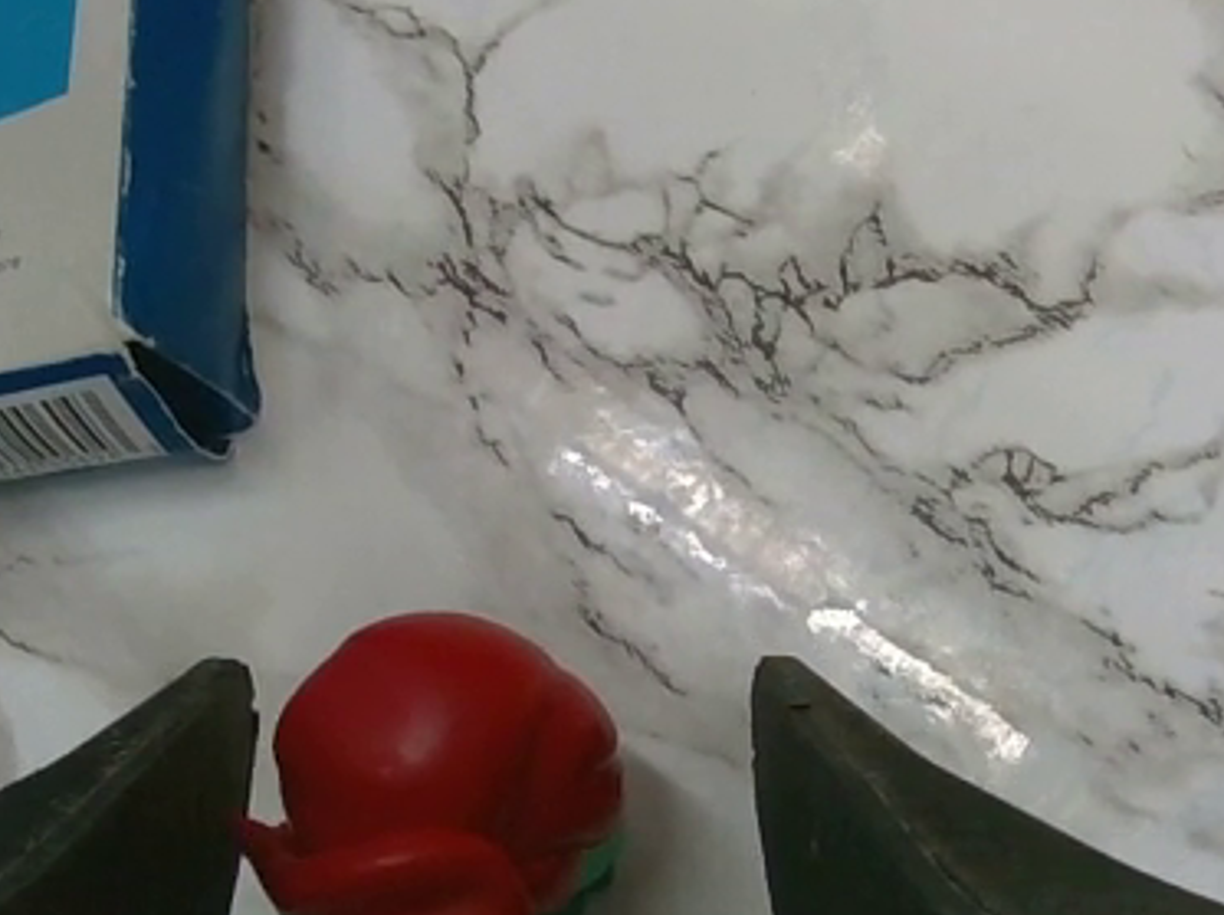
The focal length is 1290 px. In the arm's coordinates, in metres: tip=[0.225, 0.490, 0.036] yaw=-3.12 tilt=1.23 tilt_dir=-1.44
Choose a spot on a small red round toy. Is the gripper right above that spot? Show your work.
Small red round toy: at (451, 772)
Spot straight below the gripper: (497, 695)
Gap right in the picture ≈ 0.006 m, after correcting for the viewing angle (in raw pixels, the point is left of the landing spot)
Gap up in the picture ≈ -0.014 m
Picture right, in the arm's axes = (cos(yaw), sin(yaw)) = (cos(-3.12), sin(-3.12)) = (-1.000, -0.022)
Picture up, in the arm's axes = (-sin(yaw), cos(yaw)) = (0.022, -1.000)
Move = gap right × picture right + gap up × picture up = 0.006 × (-1.000, -0.022) + (-0.014) × (0.022, -1.000) = (-0.006, 0.014) m
Target = tip + move = (0.225, 0.490) + (-0.006, 0.014) = (0.219, 0.504) m
Length of the move = √((-0.006)² + 0.014²) = 0.015 m
Lined up (within 0.02 m)? 0.015 < 0.02, so yes
